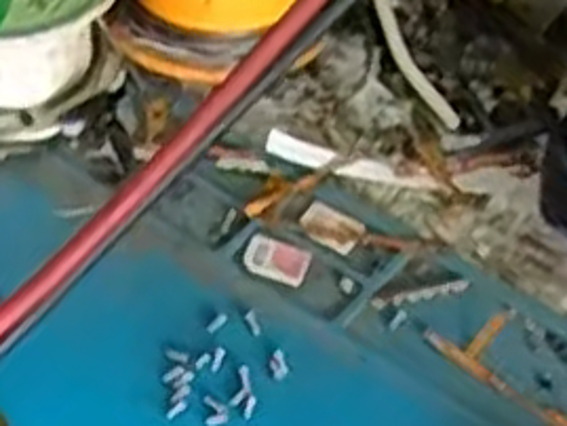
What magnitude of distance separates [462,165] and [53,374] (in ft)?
0.35

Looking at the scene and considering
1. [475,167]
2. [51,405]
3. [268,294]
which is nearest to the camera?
[51,405]

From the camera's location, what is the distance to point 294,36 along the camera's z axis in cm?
21.9

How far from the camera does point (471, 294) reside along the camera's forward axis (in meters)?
0.28

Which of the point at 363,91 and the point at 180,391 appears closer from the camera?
the point at 180,391

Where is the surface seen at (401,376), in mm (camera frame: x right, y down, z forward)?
(22, 31, 263)

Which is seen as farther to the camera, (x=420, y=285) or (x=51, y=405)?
(x=420, y=285)

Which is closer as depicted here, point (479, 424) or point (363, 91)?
point (479, 424)

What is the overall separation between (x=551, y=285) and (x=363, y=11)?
85mm

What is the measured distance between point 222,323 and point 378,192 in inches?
2.03

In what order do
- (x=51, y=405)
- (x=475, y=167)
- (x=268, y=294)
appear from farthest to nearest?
(x=475, y=167) > (x=268, y=294) > (x=51, y=405)

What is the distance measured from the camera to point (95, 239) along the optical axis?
8.25 inches

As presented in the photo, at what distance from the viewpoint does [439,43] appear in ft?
1.07

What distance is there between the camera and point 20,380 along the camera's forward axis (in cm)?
24.9

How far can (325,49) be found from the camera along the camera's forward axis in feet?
1.06

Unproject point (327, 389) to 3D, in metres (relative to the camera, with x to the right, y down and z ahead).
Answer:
(0.008, 0.033, 0.259)

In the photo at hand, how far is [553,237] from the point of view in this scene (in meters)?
0.29

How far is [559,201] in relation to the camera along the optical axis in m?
0.28

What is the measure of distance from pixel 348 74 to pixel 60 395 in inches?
4.42

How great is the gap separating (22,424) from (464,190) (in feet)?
0.37

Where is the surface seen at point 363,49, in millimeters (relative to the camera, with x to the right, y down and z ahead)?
(18, -38, 327)

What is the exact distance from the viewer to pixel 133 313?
0.867 ft

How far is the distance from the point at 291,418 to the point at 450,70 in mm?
106
